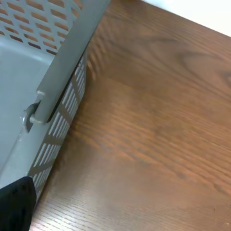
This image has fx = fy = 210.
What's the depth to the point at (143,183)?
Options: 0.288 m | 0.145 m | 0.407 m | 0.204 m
0.407 m
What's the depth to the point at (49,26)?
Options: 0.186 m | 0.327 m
0.327 m
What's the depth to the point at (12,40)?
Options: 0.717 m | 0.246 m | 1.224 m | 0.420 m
0.420 m
